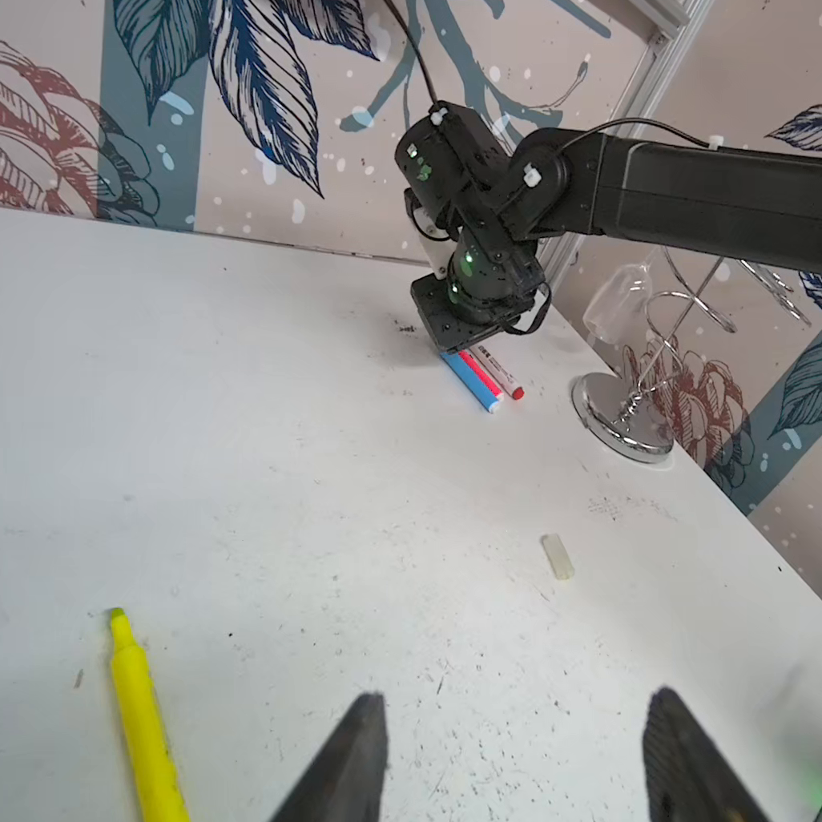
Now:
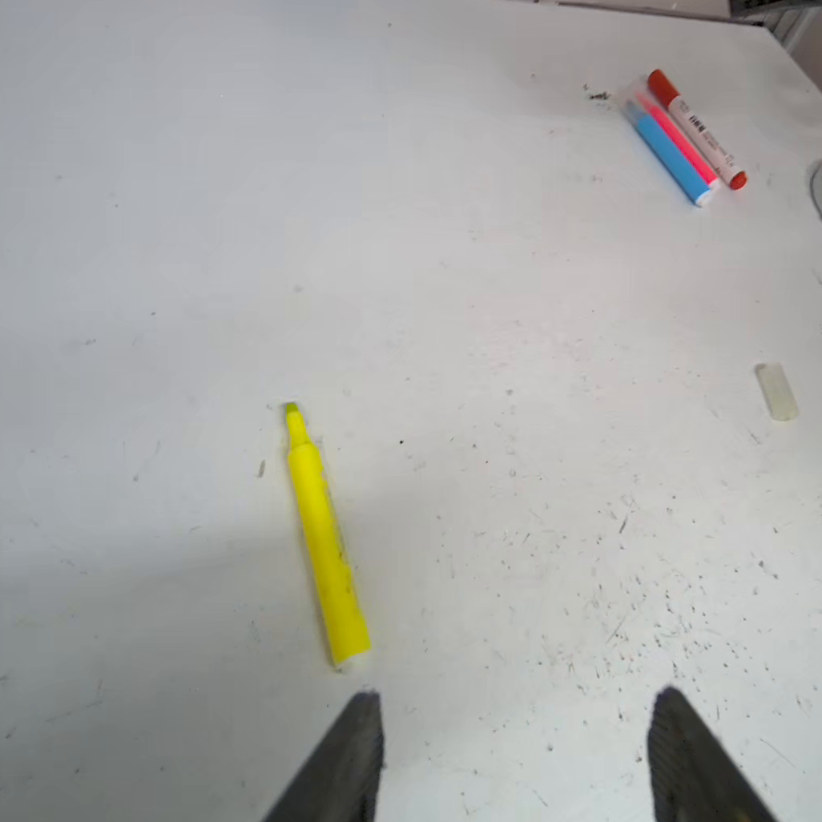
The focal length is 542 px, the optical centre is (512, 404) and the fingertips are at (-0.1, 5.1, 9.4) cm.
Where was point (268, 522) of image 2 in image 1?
[85, 735]
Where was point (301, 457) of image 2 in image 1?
[126, 660]
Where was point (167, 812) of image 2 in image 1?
out of view
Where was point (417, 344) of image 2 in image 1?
[246, 542]
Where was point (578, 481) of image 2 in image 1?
[399, 651]
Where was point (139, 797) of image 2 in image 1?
out of view
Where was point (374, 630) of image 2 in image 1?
out of view
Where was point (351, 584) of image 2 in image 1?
[177, 784]
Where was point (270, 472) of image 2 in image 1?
[89, 681]
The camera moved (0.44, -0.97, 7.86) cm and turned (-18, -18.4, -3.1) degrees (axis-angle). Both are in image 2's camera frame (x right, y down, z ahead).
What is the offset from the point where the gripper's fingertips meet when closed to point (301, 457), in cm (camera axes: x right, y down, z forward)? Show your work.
Same point in image 1: (126, 660)
Lens distortion: small
Corrected for the turn = (126, 660) rotated by (18, 18.4, 3.1) degrees = (359, 439)
Shift in x = 359 - 301 = 58 px
Pixels from centre = 359 - 512 = -153 px
Depth = (focal length · move right - pixels from centre · move ahead) / shift = (542 · 0.44 - (-153) · 7.86) / 58 = (238.48 - (-1202.58)) / 58 = 1441.06 / 58 = 24.8 cm
Right of the camera = (x - centre x) · depth / focal length = (301 - 512) · 24.8 / 542 = -9.7 cm
Down from the camera = (y - centre y) · depth / focal length = (457 - 404) · 24.8 / 542 = 2.4 cm
Offset = (right, down, depth) - fingertips = (-9.7, 2.4, 24.8) - (-0.1, 5.1, 9.4) = (-9.6, -2.7, 15.4) cm
Between the fingers? no
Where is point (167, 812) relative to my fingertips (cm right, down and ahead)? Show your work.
Same point in image 1: out of view, so can't triangulate
Depth ≈ 19.4 cm
Right of the camera ≈ -12.4 cm
Down from the camera ≈ 13.7 cm
Offset = (right, down, depth) - fingertips = (-12.4, 13.7, 19.4) - (-0.1, 5.1, 9.4) = (-12.3, 8.6, 10.0) cm
Between the fingers? no
